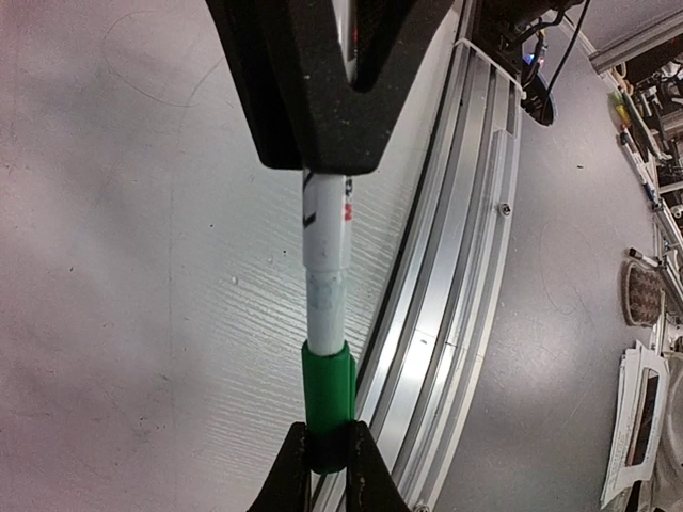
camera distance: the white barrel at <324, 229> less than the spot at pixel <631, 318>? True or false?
True.
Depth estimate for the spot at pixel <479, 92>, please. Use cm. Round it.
Depth: 31 cm.
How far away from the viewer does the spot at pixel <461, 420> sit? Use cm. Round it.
Its depth is about 23 cm.
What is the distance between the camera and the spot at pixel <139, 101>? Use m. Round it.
0.19 m.
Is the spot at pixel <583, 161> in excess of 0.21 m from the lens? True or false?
True.
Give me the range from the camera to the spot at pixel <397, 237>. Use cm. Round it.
25 cm or so.
